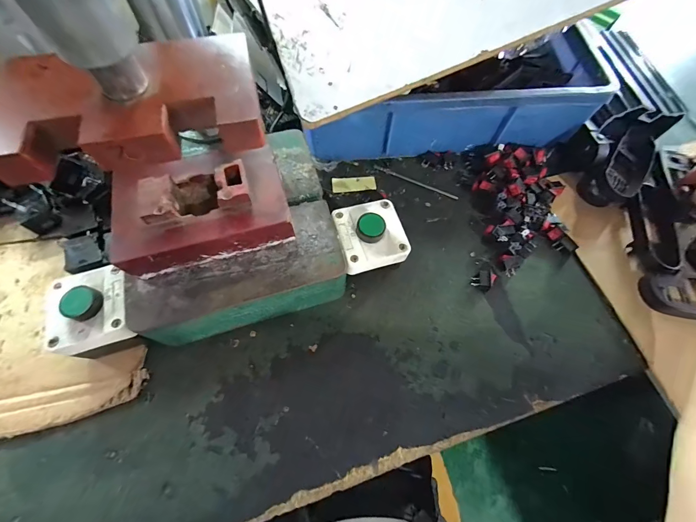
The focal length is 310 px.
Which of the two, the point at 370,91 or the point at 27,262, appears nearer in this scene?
the point at 370,91

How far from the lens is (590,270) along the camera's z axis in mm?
358

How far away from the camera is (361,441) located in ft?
0.936

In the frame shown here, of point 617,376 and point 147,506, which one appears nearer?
point 147,506

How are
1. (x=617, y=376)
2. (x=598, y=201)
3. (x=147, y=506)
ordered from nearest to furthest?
(x=147, y=506) < (x=617, y=376) < (x=598, y=201)

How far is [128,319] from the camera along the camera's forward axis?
0.261 m

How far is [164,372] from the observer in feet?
0.995

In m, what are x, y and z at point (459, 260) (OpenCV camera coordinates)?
(0.132, 0.000, 0.363)

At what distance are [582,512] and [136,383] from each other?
107.4 cm

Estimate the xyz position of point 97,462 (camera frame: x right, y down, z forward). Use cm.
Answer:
(-22.0, 17.7, 26.8)

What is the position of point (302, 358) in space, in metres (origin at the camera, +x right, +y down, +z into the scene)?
(-0.047, 0.100, 0.313)

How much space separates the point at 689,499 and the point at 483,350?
0.161 metres

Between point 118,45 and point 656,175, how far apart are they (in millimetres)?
580

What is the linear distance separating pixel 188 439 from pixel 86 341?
0.404 feet

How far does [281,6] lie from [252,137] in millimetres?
194

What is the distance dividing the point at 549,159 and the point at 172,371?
0.526 metres

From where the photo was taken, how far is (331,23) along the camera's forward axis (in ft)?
0.904

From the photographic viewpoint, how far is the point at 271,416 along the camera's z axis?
29.0 cm

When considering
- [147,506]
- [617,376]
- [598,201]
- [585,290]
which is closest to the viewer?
[147,506]

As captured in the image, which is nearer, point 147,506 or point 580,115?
point 147,506

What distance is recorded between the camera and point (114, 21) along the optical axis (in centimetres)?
14.2

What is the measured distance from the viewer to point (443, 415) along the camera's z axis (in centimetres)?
29.4

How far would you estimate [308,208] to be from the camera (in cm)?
31.1
